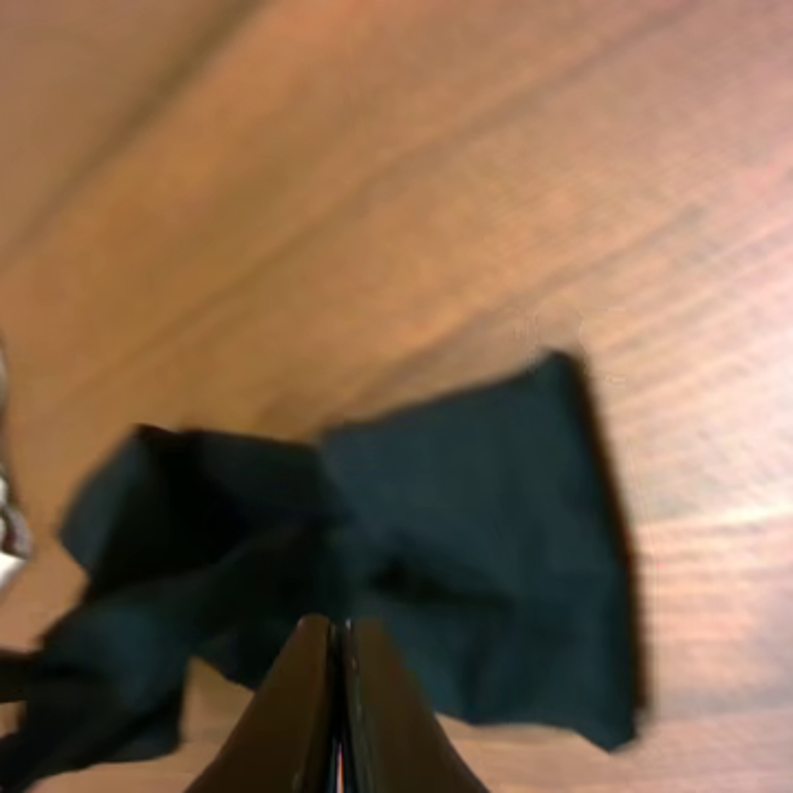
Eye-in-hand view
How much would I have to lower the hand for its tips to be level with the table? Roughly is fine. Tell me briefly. To bring its tips level with the table, the hand must descend 25 centimeters.
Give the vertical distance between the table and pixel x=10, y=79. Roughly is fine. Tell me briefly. Measured up from the table, pixel x=10, y=79 is at 10 centimeters.
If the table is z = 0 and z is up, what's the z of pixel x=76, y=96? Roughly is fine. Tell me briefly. Pixel x=76, y=96 is 5 centimeters above the table.
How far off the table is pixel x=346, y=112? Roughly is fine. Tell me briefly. Measured up from the table, pixel x=346, y=112 is at 0 centimeters.
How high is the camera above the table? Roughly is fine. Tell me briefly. The lens's height over the table is 33 centimeters.
